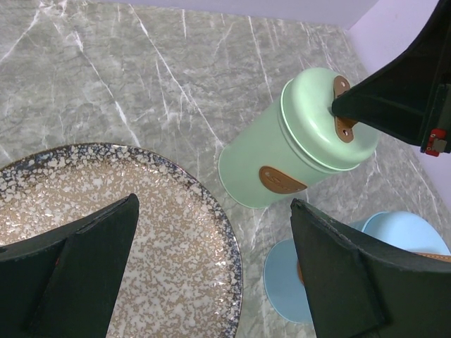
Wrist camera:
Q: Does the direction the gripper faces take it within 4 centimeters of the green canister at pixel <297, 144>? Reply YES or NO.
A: NO
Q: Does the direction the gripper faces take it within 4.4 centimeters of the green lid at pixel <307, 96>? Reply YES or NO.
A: NO
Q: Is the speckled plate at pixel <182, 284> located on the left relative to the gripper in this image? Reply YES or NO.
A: YES
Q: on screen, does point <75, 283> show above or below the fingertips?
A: Point <75, 283> appears below the fingertips in the picture.
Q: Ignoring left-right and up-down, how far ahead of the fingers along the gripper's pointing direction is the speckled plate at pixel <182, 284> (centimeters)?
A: 1.0 centimeters along the approach axis.
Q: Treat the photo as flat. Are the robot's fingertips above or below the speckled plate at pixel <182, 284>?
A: In the photo, the robot's fingertips are above the speckled plate at pixel <182, 284>.
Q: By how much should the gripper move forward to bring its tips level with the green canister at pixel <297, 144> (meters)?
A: About 0.101 meters along the axis.
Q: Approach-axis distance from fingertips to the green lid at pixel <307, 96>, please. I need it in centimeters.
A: I'd say 13.0 centimeters.
